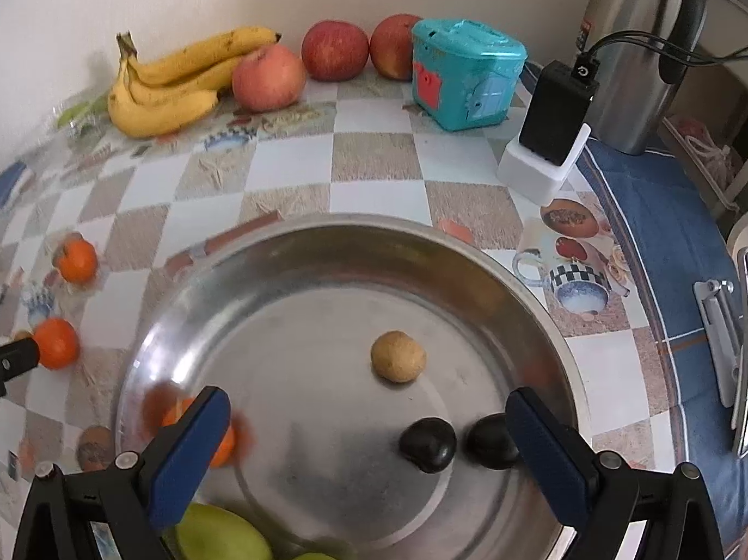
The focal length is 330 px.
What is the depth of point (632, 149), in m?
0.254
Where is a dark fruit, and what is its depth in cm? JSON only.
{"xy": [428, 442], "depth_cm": 13.4}
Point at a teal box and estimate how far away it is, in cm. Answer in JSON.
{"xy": [468, 67], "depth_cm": 19.7}
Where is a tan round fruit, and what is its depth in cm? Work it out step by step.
Pixel: (398, 359)
Edge pixels: (374, 341), (419, 373)
Span in the image = √((419 − 374)² + (373 − 341)²) = 55 px
Real span ≈ 2.7 cm
Distance = focal length × real span / span in the image = 330 × 2.7 / 55 = 16.2 cm
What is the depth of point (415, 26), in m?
0.210
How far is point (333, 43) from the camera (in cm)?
26.5
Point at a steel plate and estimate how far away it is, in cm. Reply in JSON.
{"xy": [280, 319], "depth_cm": 18.3}
